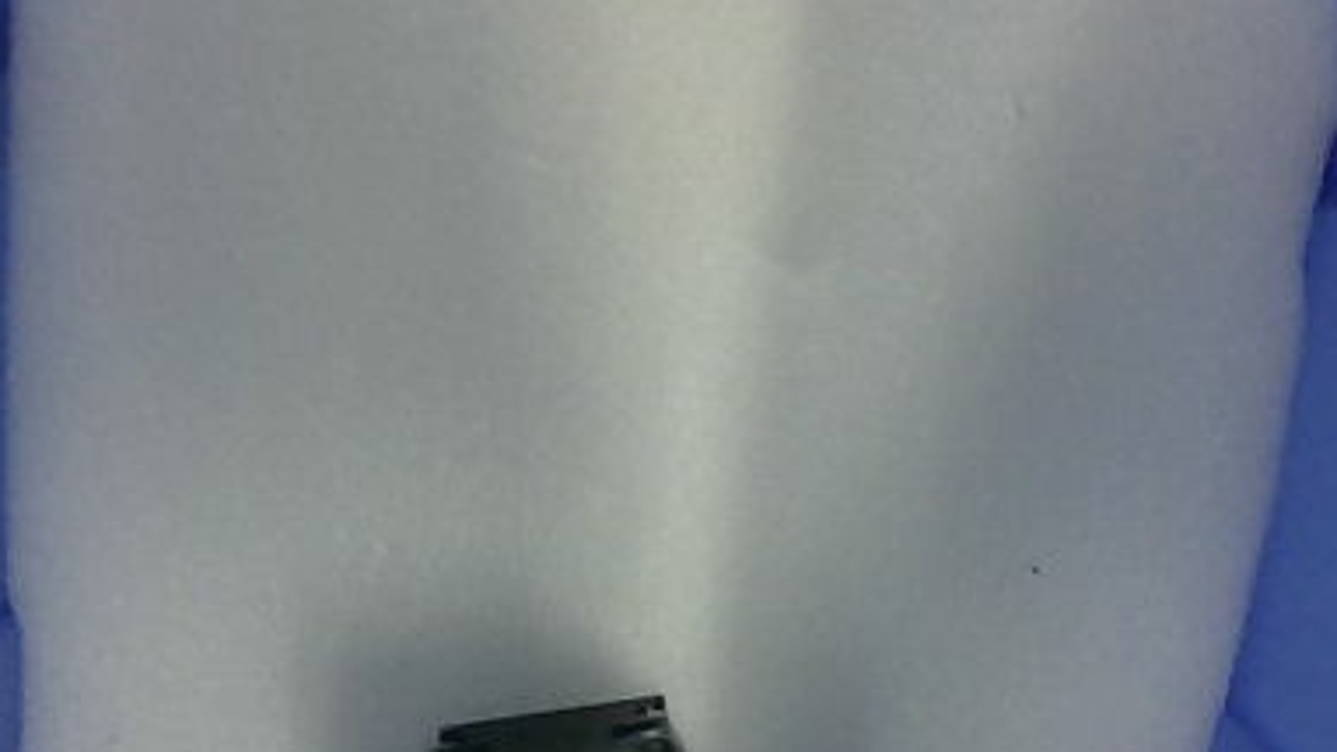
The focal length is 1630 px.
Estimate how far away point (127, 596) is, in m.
0.244
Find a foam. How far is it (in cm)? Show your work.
Location: (677, 106)
Edges: (17, 426), (1273, 468)
Size in the image = √((1273 - 17)² + (468 - 426)²) = 1257 px
Actual size ≈ 18.7 cm
Depth = focal length × actual size / size in the image = 1630 × 18.7 / 1257 = 24.2 cm
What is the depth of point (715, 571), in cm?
24.8
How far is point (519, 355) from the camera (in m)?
0.239
